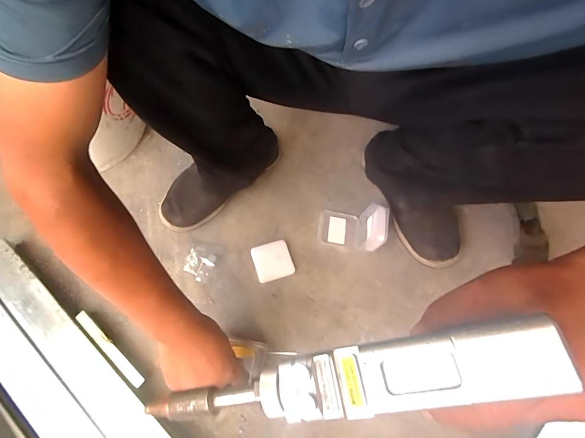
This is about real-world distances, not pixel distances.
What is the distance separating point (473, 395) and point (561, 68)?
27.9 centimetres

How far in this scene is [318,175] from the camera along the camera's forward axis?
0.679 m

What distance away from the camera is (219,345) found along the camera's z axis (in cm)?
41.4

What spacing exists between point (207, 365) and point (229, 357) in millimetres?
29

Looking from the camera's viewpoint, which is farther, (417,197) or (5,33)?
(417,197)

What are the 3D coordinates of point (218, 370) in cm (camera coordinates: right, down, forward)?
(-8.9, 18.1, 40.5)

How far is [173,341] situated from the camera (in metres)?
0.386

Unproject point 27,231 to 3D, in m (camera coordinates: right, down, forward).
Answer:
(-0.495, 0.023, 0.608)

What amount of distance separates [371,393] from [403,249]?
477mm

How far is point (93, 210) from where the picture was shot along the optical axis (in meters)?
0.302

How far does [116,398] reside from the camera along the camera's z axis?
19.10 inches

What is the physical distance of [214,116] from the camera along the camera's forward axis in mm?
422

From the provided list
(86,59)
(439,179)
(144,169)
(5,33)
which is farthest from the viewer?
(144,169)

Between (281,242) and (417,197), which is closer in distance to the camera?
(417,197)

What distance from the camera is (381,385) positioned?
6.71 inches

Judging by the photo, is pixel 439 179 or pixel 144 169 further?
pixel 144 169

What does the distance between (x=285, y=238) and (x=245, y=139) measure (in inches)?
7.72

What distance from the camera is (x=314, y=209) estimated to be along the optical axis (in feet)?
2.106

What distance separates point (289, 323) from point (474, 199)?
32.0 cm

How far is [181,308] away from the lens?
395mm

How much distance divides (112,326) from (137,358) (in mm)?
68

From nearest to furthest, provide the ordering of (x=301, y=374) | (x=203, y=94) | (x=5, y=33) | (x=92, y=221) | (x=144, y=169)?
(x=301, y=374), (x=5, y=33), (x=92, y=221), (x=203, y=94), (x=144, y=169)

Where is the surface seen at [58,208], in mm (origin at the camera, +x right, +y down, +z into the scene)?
(-202, -9, 283)
